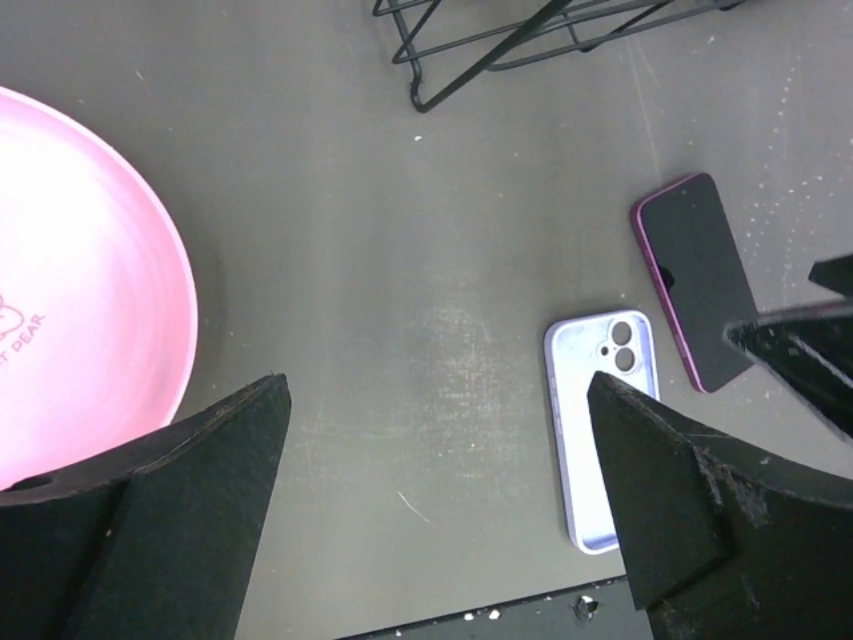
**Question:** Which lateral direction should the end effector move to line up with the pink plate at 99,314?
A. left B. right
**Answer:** A.

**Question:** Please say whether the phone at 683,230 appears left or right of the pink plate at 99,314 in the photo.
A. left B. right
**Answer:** B.

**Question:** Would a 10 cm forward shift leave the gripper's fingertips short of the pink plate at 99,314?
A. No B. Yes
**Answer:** A.

